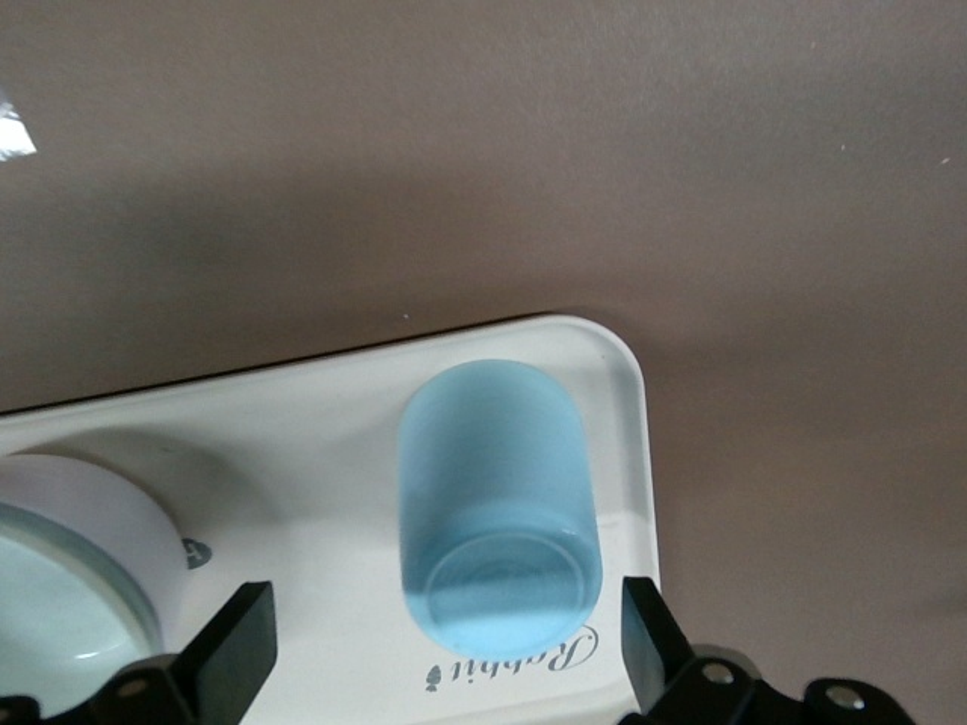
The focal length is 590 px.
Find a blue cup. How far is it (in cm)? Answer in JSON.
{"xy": [497, 491], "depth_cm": 16.1}
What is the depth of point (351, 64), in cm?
18.8
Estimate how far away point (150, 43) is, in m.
0.182
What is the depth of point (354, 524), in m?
0.249
